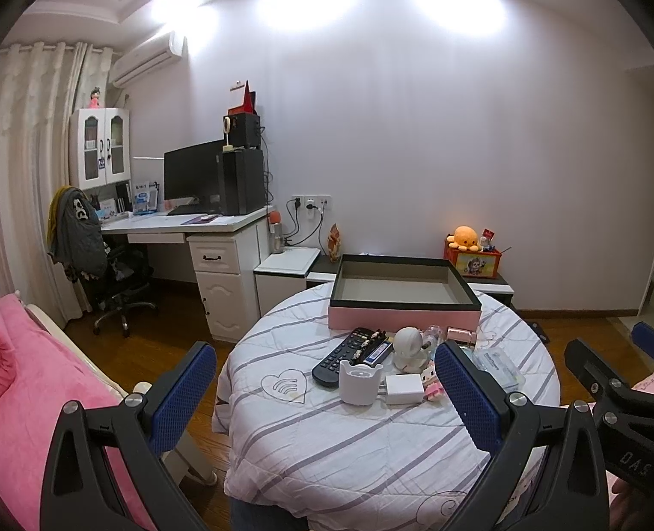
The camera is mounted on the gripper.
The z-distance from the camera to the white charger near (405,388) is 0.30 metres.
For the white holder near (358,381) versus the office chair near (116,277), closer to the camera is the white holder.
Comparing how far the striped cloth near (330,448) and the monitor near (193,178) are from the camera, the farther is the monitor.
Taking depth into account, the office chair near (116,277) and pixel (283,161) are 1.37 metres apart.
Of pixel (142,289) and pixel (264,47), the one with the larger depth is pixel (142,289).
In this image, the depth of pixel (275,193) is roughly 1.65 metres.
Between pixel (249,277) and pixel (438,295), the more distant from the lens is pixel (249,277).
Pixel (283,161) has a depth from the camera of 1.56 metres.
